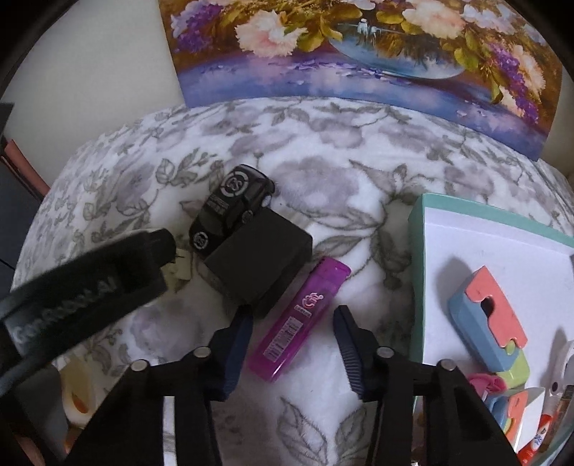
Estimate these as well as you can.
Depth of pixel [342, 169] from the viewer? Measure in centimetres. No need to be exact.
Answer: It's about 16cm away.
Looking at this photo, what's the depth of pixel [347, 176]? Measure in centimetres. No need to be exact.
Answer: Roughly 15cm.
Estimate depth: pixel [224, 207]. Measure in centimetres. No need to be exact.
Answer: Estimated at 13cm.
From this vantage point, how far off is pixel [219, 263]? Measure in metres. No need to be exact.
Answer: 0.11m from the camera.
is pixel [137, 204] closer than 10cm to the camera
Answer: no
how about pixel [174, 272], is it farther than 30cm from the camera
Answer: no
